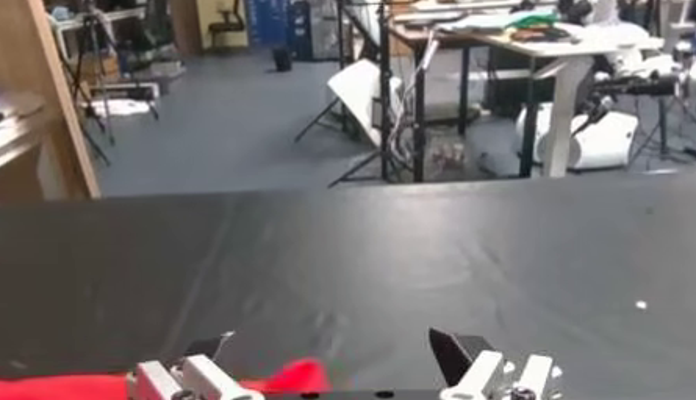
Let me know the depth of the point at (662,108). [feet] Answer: 9.7 feet
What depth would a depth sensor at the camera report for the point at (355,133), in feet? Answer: 11.7 feet
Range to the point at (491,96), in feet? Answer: 12.7 feet
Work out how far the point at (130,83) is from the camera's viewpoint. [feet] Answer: 15.7 feet
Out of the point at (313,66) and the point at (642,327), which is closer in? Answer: The point at (642,327)
